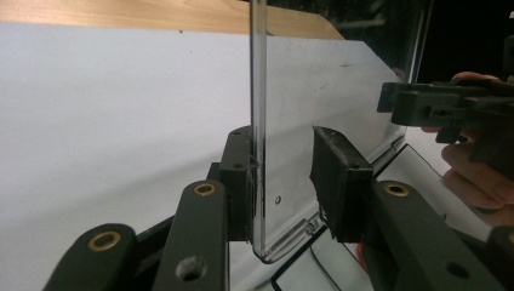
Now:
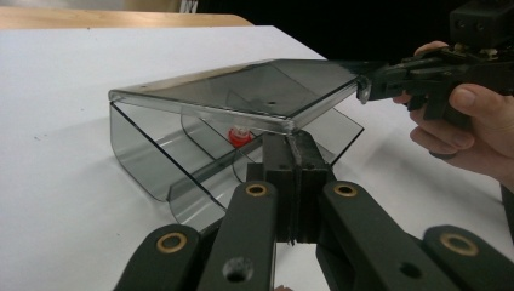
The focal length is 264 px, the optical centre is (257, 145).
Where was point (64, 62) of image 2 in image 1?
[156, 95]
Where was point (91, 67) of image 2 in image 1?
[188, 106]
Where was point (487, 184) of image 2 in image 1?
out of view
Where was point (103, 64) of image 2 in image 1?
[202, 101]
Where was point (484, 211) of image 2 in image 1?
out of view
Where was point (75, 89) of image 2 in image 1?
[172, 152]
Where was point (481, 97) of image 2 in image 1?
out of view
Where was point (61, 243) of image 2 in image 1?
out of view
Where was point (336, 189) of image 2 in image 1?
on the gripper
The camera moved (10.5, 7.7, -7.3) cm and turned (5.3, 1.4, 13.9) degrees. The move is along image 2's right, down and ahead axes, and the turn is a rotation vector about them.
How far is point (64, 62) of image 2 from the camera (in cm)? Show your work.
In image 1: (156, 95)
Lens distortion: small
Corrected for the turn = (156, 95) rotated by (-5.3, -1.4, -13.9) degrees = (143, 146)
Parallax in y = 146 - 62 = 84 px
Pixels from centre = 146 - 145 = 1 px
Depth = (focal length * move down - pixels from centre * move ahead) / parallax = (264 * 7.7 - 1 * (-7.3)) / 84 = (2032.8 - (-7.3)) / 84 = 2040.1 / 84 = 24.3 cm
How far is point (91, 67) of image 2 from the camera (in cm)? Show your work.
In image 1: (188, 106)
Lens distortion: small
Corrected for the turn = (188, 106) rotated by (-5.3, -1.4, -13.9) degrees = (177, 149)
Parallax in x = 177 - 91 = 86 px
Pixels from centre = 177 - 257 = -80 px
Depth = (focal length * move right - pixels from centre * move ahead) / parallax = (264 * 10.5 - (-80) * (-7.3)) / 86 = (2772 - 584) / 86 = 2188 / 86 = 25.4 cm
